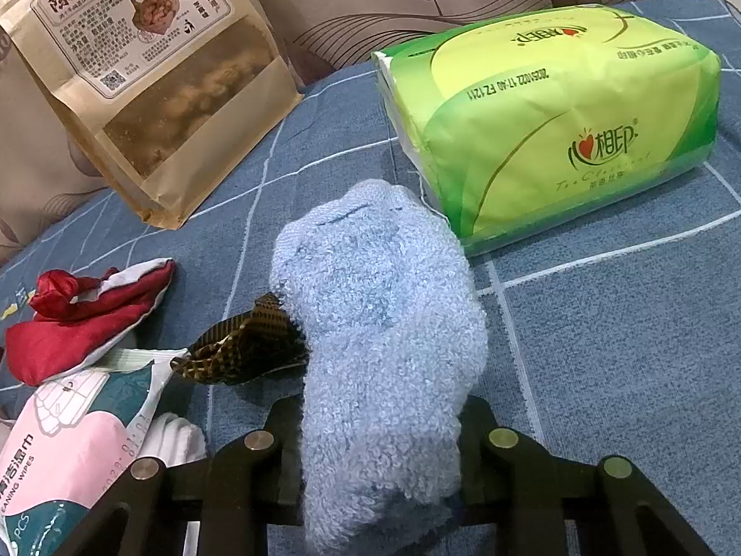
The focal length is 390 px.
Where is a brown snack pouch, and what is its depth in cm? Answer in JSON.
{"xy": [140, 40], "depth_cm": 20.4}
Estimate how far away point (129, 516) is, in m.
0.049
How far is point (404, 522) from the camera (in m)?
0.074
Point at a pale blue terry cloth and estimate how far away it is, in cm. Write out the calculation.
Position in the image: (370, 272)
Edges: (305, 379), (486, 354)
Apparent size = sqrt((486 - 305)**2 + (379 - 354)**2) = 183 px
True size ~ 4.6 cm
Distance = focal length * true size / apparent size = 390 * 4.6 / 183 = 9.8 cm
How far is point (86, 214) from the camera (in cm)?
38.7
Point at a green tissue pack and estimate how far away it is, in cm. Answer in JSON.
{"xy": [538, 119], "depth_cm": 11.1}
